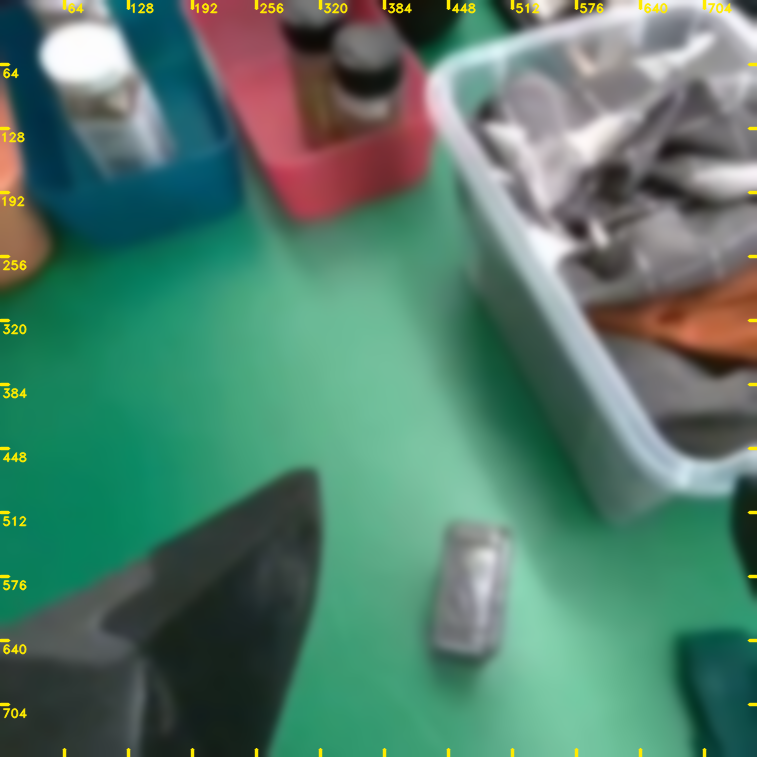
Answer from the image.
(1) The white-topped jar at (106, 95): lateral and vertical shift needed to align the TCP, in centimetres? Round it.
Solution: left: 23 centimetres / up: 7 centimetres
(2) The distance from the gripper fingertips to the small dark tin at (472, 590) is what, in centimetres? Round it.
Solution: approximately 21 centimetres
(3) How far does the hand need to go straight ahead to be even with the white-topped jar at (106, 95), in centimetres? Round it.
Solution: approximately 34 centimetres
